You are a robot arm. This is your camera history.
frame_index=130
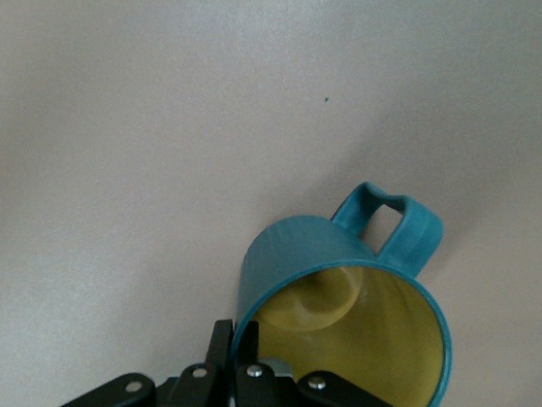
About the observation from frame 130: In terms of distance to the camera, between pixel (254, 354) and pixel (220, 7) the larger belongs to pixel (220, 7).
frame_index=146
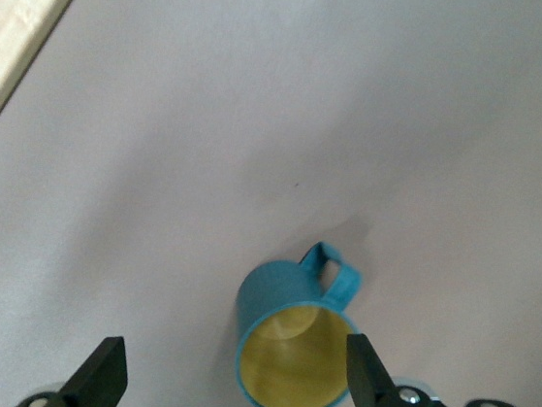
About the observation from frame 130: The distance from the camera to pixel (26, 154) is 0.215 metres.
